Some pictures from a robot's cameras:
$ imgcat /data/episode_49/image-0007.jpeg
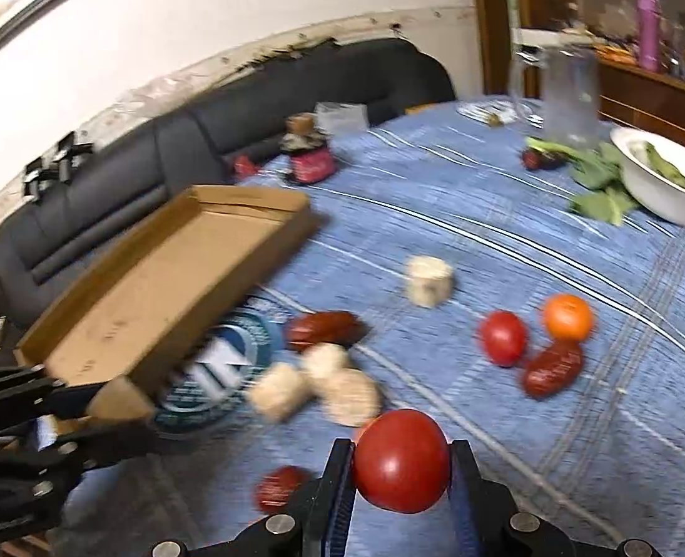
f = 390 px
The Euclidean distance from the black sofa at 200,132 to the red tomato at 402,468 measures 1.283 m.
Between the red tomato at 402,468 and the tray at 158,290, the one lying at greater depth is the tray.
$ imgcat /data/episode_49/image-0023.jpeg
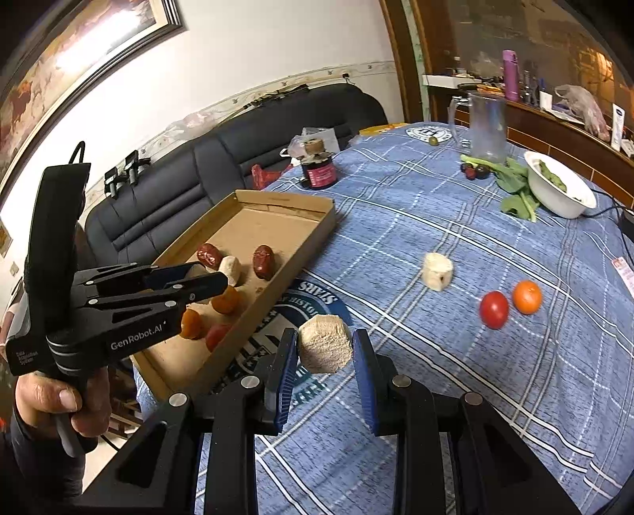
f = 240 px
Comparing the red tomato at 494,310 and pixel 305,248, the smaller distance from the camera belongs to the red tomato at 494,310.
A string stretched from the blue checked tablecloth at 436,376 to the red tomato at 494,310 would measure 0.076 m.
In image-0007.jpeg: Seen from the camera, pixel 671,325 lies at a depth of 0.195 m.
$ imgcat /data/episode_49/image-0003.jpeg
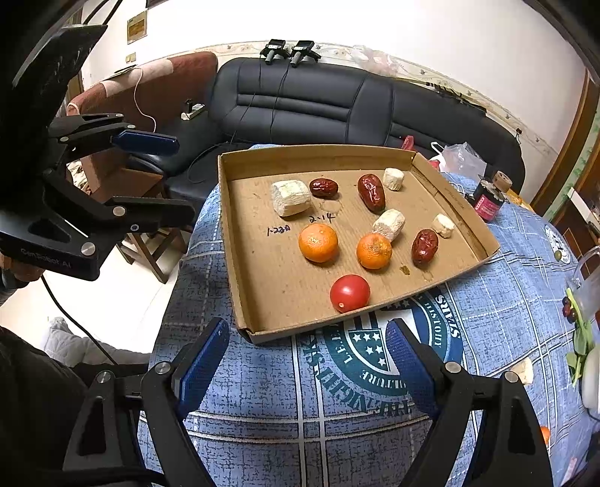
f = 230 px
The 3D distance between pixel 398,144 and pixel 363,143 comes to 0.170 m.
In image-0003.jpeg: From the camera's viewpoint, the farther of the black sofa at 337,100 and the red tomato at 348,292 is the black sofa.
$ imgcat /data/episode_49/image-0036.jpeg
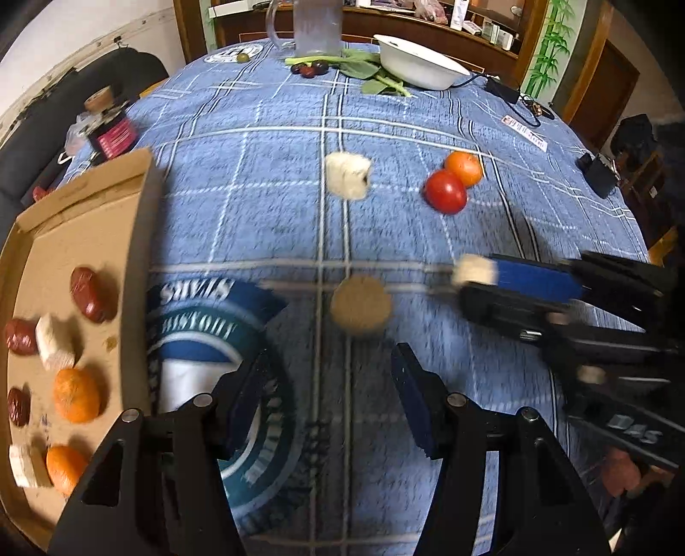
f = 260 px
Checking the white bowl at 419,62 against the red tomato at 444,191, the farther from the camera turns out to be the white bowl.
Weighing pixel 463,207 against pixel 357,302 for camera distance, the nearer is pixel 357,302.
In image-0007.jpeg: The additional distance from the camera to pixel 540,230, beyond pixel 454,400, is 0.097 m.
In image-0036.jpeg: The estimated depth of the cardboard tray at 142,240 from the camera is 0.131 m.
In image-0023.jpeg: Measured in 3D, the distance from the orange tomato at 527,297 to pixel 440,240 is 0.130 m.
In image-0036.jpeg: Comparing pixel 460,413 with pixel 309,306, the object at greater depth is pixel 309,306.
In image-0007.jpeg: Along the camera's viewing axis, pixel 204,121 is 1.150 m out.
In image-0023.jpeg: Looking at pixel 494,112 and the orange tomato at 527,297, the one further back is pixel 494,112.
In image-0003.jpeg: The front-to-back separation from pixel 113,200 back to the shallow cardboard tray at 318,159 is 0.197 m.
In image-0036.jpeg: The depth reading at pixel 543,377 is 0.121 m.
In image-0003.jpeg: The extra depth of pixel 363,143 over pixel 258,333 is 0.847 m.
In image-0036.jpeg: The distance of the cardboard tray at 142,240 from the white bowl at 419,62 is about 0.363 m.
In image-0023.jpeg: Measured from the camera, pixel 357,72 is 1.162 m away.
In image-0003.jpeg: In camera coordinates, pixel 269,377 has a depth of 0.146 m.
